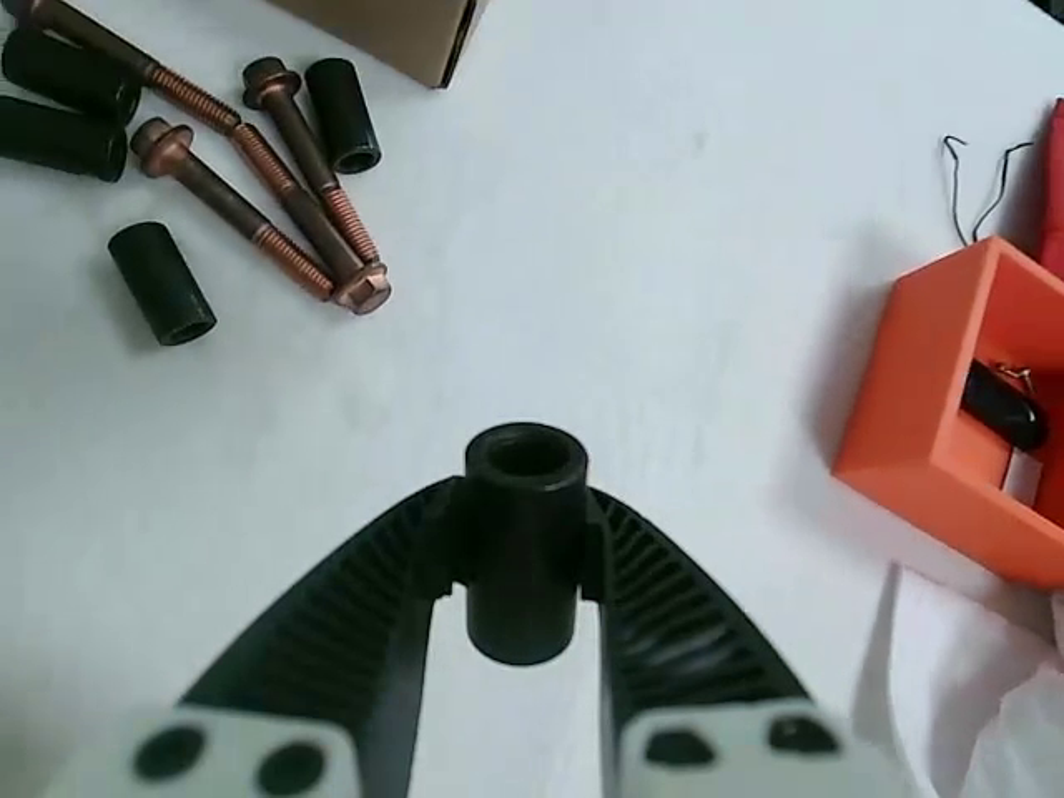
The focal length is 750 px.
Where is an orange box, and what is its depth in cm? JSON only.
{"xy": [961, 291], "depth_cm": 28.3}
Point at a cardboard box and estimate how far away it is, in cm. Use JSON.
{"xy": [419, 37], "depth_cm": 25.6}
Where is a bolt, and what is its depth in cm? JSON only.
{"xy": [160, 145], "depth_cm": 22.8}
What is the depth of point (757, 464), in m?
0.29
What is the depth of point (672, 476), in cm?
27.7
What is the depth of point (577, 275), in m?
0.28
